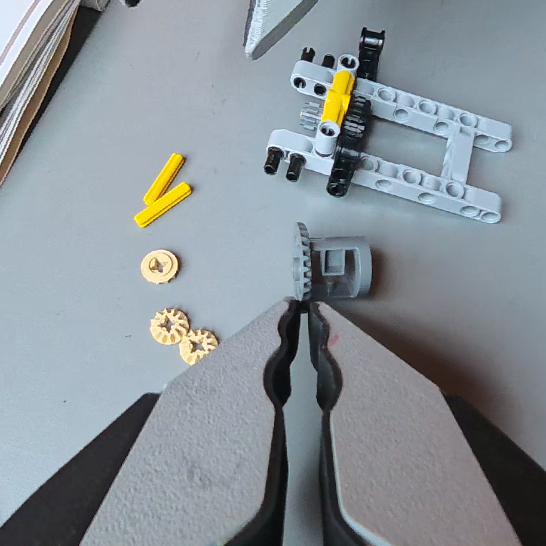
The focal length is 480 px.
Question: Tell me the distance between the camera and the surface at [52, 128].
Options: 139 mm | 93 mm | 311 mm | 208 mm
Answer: 208 mm

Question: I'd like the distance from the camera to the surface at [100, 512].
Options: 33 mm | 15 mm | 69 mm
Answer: 69 mm

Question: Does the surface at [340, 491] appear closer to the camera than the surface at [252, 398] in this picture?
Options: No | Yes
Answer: Yes

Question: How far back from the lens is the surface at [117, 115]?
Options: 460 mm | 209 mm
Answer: 209 mm

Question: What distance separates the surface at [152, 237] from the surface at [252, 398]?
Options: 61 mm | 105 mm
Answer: 105 mm

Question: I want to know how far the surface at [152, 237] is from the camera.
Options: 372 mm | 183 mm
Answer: 183 mm

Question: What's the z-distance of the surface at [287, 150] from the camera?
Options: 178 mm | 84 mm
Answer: 178 mm

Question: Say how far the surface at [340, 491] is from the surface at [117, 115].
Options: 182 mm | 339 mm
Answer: 182 mm

